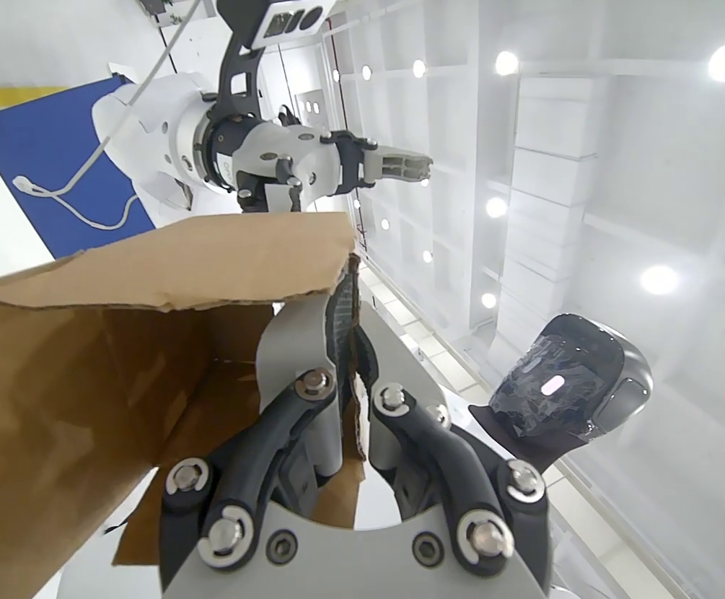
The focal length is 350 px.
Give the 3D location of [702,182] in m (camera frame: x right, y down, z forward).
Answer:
(2.763, -0.949, 2.701)

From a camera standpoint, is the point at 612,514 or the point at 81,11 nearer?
the point at 81,11

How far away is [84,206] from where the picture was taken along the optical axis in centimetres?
131.9

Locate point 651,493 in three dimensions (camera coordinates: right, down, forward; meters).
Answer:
(3.316, 2.215, 3.762)

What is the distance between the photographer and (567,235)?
155.67 inches

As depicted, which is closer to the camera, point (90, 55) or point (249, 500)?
point (249, 500)

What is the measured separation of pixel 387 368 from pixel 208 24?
805.0 cm

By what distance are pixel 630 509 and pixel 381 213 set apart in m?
6.321

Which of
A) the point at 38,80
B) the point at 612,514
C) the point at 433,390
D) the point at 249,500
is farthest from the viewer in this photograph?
the point at 612,514

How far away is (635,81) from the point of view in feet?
9.575

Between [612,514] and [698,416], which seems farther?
[612,514]

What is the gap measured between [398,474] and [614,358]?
534 mm

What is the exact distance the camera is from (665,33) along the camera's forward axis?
2588mm

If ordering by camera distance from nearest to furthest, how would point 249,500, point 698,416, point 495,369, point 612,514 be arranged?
point 249,500 < point 698,416 < point 612,514 < point 495,369

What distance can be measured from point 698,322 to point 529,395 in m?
3.687

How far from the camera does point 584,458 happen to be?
4.494 m

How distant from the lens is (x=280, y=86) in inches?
270.08

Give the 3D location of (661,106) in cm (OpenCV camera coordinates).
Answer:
(251.0, -162.1, 280.4)

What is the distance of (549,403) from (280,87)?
7.969 metres

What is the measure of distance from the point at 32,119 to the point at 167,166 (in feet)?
4.805

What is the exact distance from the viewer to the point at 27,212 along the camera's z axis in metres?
1.260

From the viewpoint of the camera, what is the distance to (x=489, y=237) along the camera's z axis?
5.171 m

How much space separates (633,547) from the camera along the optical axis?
3978 mm
